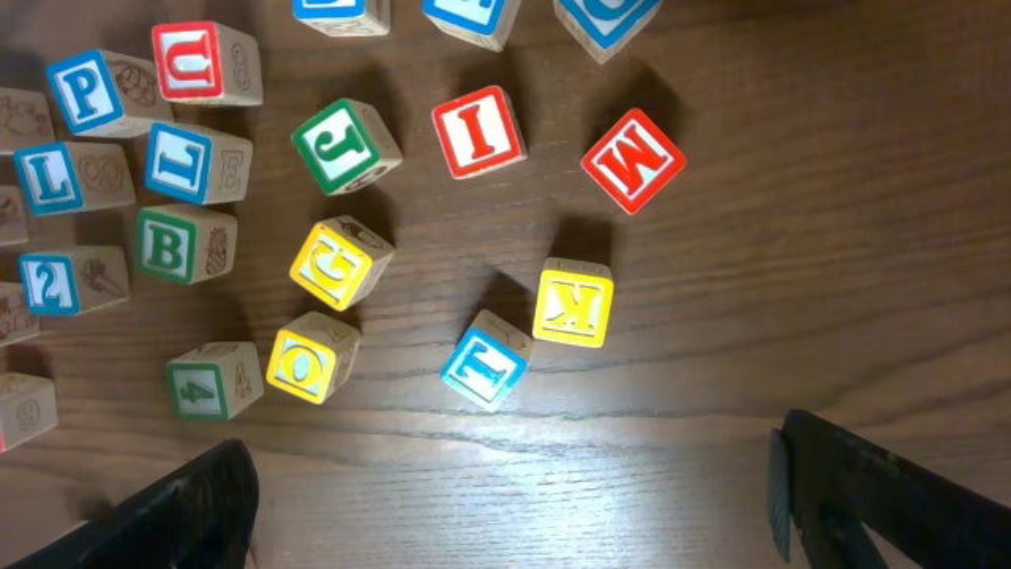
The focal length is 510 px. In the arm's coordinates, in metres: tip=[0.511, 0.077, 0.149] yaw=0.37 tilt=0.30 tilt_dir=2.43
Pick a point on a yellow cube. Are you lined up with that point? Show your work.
Yellow cube: pixel (345, 255)
Where the gripper would land: (543, 316)
Gap right in the image: about -0.087 m
Gap up in the image: about 0.023 m
Image right, in the arm's axes = (cos(yaw), sin(yaw)) = (cos(0.37), sin(0.37)) = (0.932, 0.362)
Image up, in the arm's axes = (-sin(yaw), cos(yaw)) = (-0.362, 0.932)
Move = gap right * image right + gap up * image up = -0.087 * (0.932, 0.362) + 0.023 * (-0.362, 0.932) = (-0.089, -0.010) m
Goal = tip + move = (0.511, 0.077) + (-0.089, -0.010) = (0.422, 0.067) m
Distance to move = sqrt((-0.089)^2 + (-0.010)^2) = 0.090 m
Lined up (within 0.02 m)? 0.090 >= 0.02, so no
